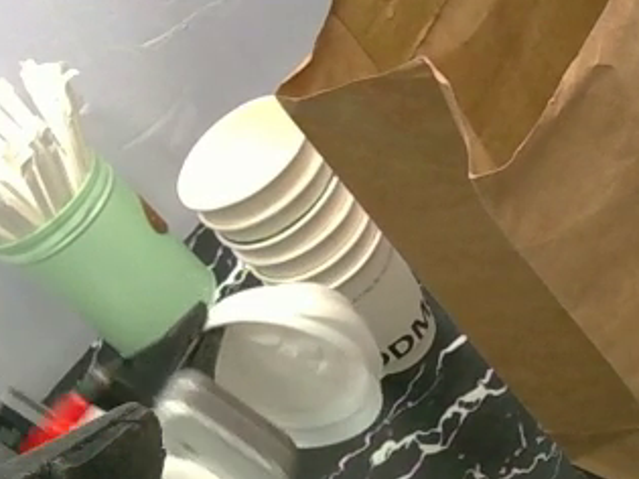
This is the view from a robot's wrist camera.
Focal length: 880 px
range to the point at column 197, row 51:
864 mm.
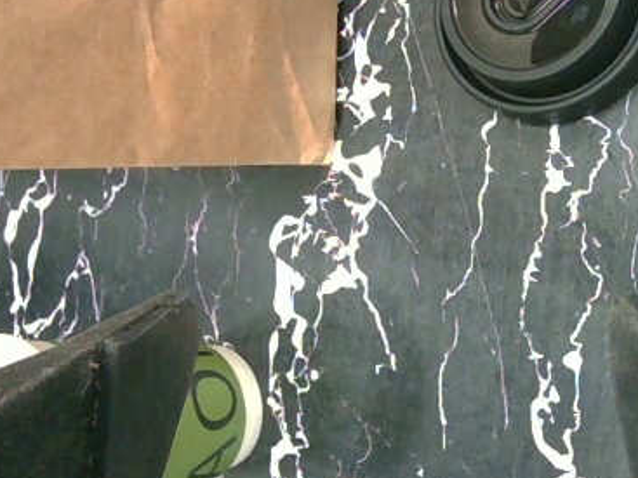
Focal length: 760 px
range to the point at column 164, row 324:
139 mm.
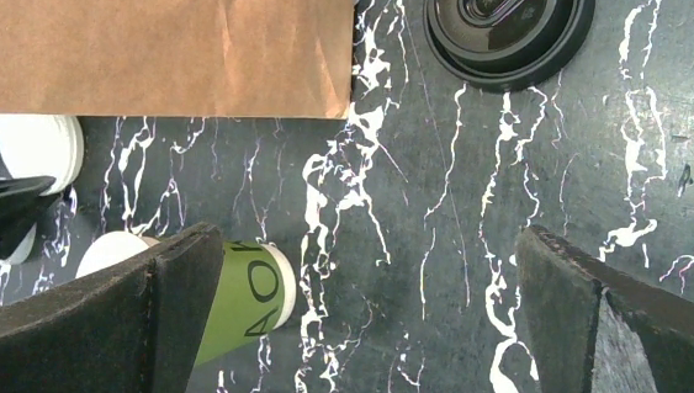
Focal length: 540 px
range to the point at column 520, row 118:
280 mm.
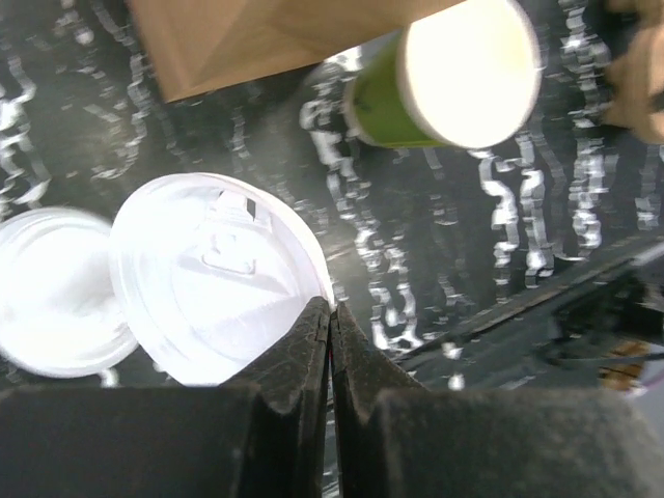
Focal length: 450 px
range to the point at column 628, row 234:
483 mm.
